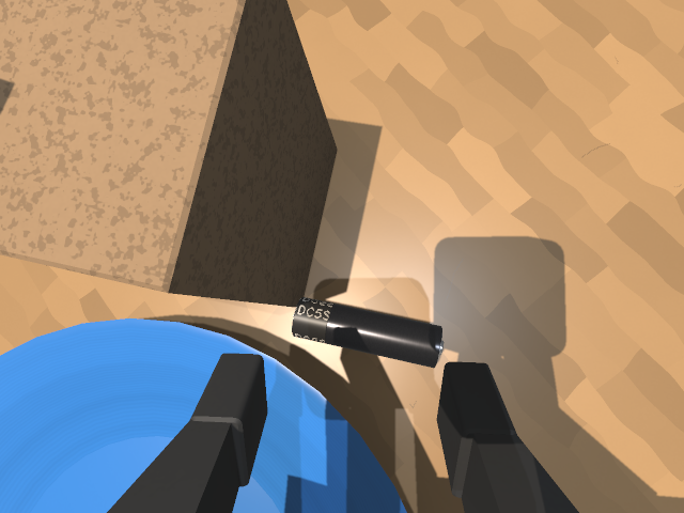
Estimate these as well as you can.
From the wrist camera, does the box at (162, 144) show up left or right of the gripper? left
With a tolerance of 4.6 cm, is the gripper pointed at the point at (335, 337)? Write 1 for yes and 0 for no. 1
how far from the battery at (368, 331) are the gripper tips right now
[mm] About 60 mm straight-line.
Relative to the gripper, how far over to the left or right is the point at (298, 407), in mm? That's 17 mm left.
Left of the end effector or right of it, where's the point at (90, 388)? Should be left.
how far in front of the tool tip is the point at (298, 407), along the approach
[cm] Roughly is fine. 4 cm more.
